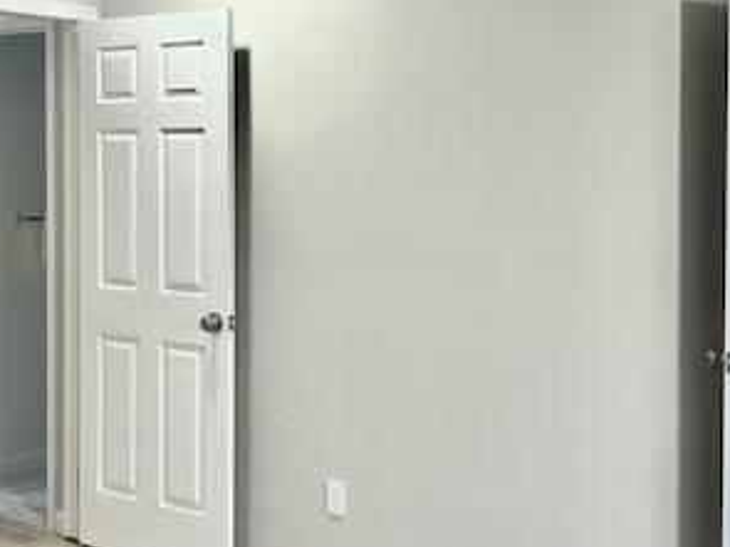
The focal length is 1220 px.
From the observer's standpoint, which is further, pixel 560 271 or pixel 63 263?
pixel 63 263

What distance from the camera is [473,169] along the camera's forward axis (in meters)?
3.92

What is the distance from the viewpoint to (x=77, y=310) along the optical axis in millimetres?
4786

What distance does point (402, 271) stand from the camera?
4096mm

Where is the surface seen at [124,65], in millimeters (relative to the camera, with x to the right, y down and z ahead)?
(-904, -782, 4496)

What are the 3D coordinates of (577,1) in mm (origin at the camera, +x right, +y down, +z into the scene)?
(642, -824, 3690)

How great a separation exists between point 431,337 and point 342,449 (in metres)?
0.54

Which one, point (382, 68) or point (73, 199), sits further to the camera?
point (73, 199)

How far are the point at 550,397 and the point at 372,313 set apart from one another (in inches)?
27.0

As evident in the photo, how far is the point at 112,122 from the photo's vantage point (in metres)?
4.55

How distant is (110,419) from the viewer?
15.3 feet

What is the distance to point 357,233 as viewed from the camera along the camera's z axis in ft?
13.7

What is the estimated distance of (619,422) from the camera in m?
3.72

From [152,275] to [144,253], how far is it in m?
0.09

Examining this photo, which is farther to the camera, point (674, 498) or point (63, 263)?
point (63, 263)

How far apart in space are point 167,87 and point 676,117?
1836mm

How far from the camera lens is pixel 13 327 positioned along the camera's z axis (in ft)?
19.1

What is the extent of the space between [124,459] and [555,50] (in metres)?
2.23

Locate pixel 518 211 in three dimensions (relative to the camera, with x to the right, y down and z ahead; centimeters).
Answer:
(48, -20, 384)

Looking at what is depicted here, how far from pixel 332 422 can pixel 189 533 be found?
27.7 inches

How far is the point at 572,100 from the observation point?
12.2 feet
